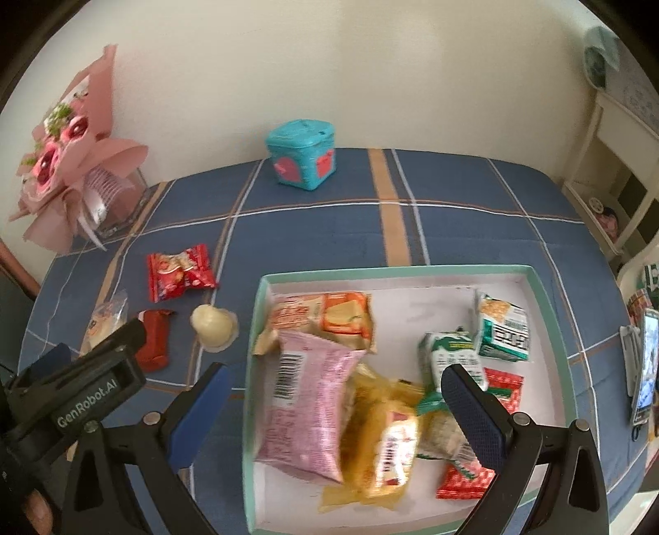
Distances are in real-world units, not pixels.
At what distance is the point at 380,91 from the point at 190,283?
1.278 feet

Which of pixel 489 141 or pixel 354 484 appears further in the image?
pixel 489 141

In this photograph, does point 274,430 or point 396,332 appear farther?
point 396,332

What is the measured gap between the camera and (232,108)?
12.57 inches

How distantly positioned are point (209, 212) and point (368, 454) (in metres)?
0.360

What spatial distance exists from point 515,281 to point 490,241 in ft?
0.207

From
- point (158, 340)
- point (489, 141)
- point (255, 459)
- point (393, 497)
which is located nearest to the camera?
point (393, 497)

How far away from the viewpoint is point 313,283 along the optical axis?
0.768ft

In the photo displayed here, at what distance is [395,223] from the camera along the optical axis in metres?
0.289

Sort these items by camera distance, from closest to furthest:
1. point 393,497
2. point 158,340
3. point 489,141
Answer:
point 393,497, point 158,340, point 489,141

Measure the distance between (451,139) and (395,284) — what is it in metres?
0.337

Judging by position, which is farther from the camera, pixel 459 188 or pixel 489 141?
pixel 489 141

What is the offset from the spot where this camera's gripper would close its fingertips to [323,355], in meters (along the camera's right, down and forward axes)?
(-0.008, 0.006, 0.033)

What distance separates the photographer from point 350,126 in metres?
0.365

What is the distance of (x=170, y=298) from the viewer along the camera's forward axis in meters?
0.234

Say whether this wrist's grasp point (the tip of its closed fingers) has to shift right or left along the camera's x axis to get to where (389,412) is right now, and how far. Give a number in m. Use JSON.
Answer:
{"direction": "right", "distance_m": 0.034}

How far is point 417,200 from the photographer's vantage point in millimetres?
310

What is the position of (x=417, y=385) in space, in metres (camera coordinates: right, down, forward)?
(0.063, 0.072, 0.175)

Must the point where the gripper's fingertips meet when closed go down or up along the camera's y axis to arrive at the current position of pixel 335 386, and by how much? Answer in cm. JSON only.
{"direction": "down", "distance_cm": 2.5}

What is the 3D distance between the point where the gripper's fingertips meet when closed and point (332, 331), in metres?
0.058

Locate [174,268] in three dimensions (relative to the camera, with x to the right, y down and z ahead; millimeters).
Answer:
(-171, -23, 232)

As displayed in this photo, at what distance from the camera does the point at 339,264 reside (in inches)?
10.38

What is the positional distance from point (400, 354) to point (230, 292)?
0.602 ft

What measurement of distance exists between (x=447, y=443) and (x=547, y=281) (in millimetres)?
240

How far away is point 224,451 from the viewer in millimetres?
174

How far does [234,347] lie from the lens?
8.89 inches

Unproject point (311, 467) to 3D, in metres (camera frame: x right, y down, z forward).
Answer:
(-0.013, 0.105, 0.123)
